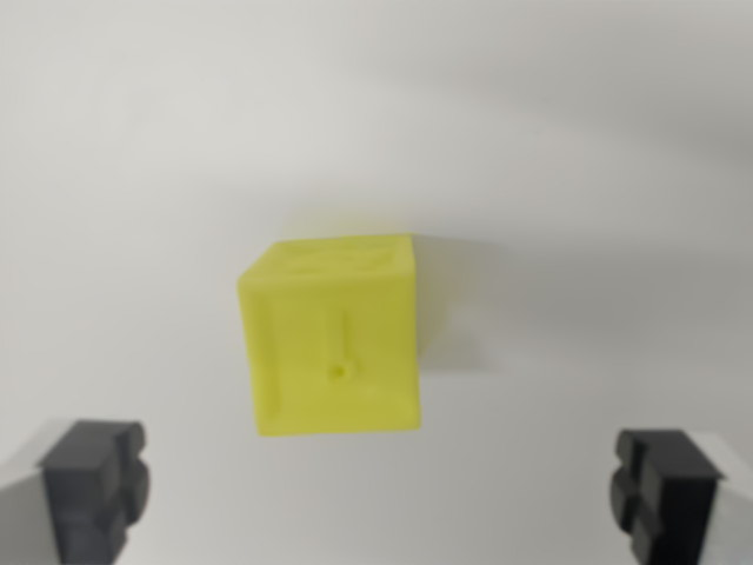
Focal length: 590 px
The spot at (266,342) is 48 mm above the table.
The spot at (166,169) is 0 mm above the table.
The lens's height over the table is 224 mm.
